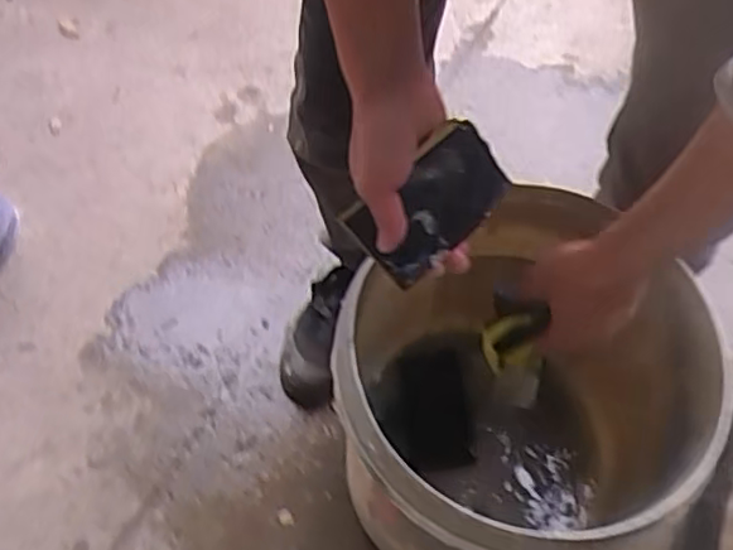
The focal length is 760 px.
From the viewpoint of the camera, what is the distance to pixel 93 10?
1241 millimetres

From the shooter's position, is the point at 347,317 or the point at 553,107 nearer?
the point at 347,317

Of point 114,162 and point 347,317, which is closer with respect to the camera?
point 347,317

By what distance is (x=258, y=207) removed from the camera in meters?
1.073

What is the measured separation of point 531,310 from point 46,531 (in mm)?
593

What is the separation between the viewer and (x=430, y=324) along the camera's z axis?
85.3cm

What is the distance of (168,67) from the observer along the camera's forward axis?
119.9 centimetres

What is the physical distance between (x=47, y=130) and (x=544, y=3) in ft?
2.740

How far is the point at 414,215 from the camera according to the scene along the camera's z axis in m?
0.544

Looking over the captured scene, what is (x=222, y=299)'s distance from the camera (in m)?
0.995

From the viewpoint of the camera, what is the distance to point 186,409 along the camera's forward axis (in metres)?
0.921

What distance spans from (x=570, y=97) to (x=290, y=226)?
51.1 centimetres

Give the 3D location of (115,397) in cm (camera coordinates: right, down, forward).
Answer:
(-30.5, 15.0, 92.8)

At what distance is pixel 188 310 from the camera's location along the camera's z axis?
3.227 ft

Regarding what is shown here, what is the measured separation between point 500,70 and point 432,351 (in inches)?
23.47

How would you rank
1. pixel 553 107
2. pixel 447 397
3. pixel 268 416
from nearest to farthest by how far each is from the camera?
pixel 447 397, pixel 268 416, pixel 553 107

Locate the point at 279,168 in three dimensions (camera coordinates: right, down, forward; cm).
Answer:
(-12.6, -15.4, 110.1)

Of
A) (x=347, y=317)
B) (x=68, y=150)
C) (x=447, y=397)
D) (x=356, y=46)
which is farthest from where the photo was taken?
(x=68, y=150)

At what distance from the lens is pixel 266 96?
3.834 ft

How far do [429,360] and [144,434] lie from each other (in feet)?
1.153

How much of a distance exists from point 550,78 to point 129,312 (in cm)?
74.6

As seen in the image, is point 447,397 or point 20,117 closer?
point 447,397

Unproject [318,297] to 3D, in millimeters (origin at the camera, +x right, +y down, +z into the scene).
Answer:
(-59, 27, 942)
